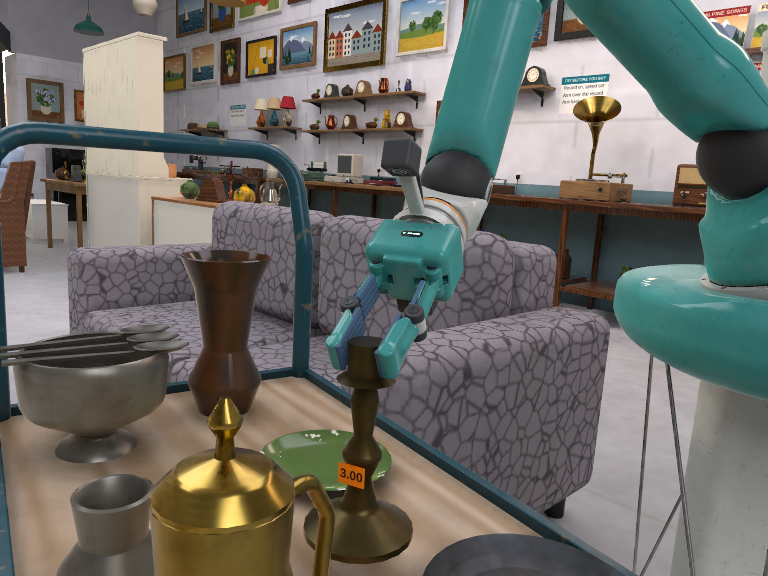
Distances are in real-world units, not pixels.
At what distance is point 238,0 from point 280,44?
1415 millimetres

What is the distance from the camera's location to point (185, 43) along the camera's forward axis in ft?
31.934

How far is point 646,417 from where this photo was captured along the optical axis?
1.067 m

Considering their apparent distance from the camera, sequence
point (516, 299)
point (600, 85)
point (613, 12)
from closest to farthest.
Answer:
point (613, 12) < point (516, 299) < point (600, 85)

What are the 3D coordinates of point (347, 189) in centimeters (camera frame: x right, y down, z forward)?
(-37.7, -101.7, 628.4)

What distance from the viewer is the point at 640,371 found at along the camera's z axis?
3.384m

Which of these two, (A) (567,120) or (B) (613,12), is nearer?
(B) (613,12)

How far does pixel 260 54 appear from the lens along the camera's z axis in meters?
8.249

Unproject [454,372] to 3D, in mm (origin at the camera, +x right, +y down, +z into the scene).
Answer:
(143, 171, 1231)

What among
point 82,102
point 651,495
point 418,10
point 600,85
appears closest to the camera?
point 651,495

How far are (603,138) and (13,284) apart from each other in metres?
4.811

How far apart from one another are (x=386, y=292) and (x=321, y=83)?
290.00 inches

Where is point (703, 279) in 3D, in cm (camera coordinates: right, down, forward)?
(40.5, -1.1, 77.2)

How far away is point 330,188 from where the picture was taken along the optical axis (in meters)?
6.478

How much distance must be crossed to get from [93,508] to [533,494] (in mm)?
1340

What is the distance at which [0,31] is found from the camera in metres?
8.797

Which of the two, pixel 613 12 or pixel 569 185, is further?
pixel 569 185

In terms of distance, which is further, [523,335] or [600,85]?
[600,85]

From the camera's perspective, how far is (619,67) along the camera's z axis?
4794mm

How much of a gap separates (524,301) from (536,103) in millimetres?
4074

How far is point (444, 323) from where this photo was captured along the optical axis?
1.705m

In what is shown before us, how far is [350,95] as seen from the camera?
272.40 inches

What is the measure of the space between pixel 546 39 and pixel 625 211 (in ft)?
6.198
